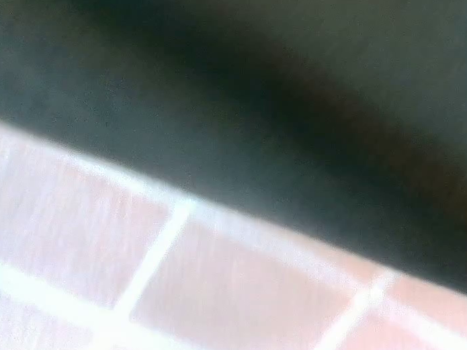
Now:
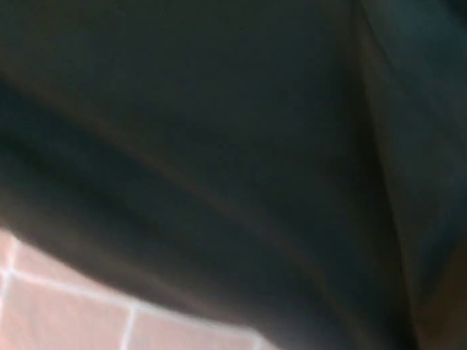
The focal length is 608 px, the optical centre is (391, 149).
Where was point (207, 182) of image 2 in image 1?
out of view
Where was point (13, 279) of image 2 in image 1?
out of view
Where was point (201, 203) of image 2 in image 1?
out of view
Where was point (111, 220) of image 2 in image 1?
out of view
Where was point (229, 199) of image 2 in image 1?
out of view
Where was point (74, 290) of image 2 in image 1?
out of view
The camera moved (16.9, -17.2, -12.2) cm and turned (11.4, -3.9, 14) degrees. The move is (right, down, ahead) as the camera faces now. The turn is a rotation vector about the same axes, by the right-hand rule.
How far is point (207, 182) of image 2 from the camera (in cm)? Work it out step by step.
Same point in image 1: out of view, so can't triangulate
Depth by eye ≈ 21.9 cm
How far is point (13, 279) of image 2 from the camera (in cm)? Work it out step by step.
Same point in image 1: out of view, so can't triangulate
Depth by eye ≈ 23.0 cm
